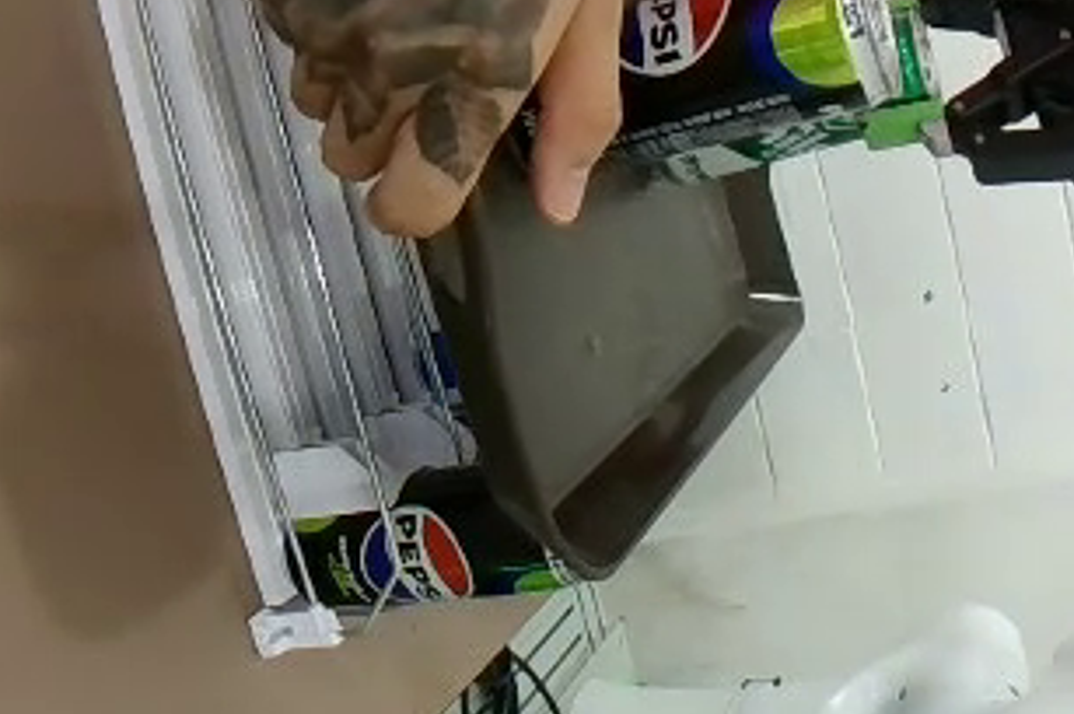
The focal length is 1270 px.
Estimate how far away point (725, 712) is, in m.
1.045
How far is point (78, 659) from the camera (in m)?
0.432
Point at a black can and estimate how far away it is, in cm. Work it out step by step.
Location: (446, 544)
Endpoints: (427, 470), (438, 599)
Apparent span = √((438 − 427)² + (599 − 470)²) = 129 px
True span ≈ 5.2 cm
Depth = focal length × true span ÷ apparent span = 1270 × 5.2 ÷ 129 = 51.2 cm
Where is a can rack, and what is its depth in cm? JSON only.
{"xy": [306, 316], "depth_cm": 57.8}
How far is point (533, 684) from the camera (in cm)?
102.0
